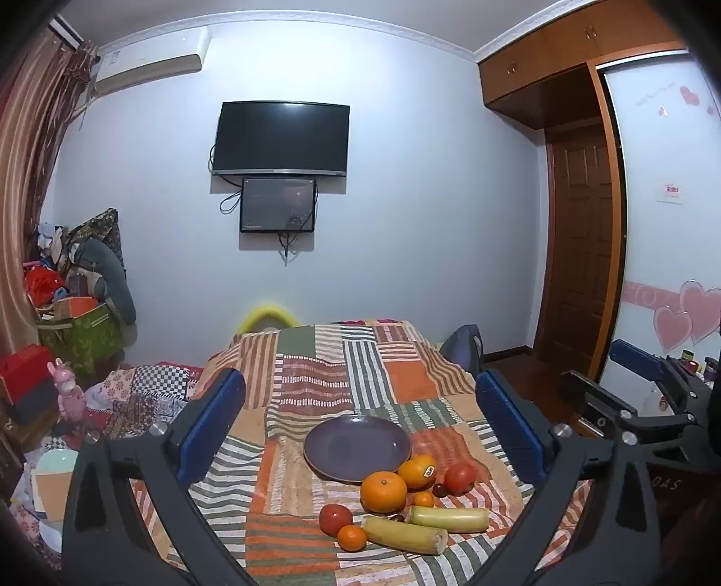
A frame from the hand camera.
Find the depth of the blue chair near x=464, y=347. -> 161.8 centimeters
What's the extra depth of the cluttered bed near x=144, y=388 beyond the purple plate near x=357, y=446? -> 24.7 centimeters
Does the spot at x=361, y=490 appear deeper in the image than the striped patchwork cloth near x=316, y=374? Reply YES or NO. -> NO
Please report the distance between the lens and the dark small fruit near x=440, y=489. -> 32.4 centimeters
Could you estimate how far the spot at x=363, y=215 is from the camera? -> 154.1 centimeters
Depth to the spot at x=382, y=457, please. -> 42.5 centimeters
Give me the depth of the spot at x=249, y=411. -> 54.3 centimeters
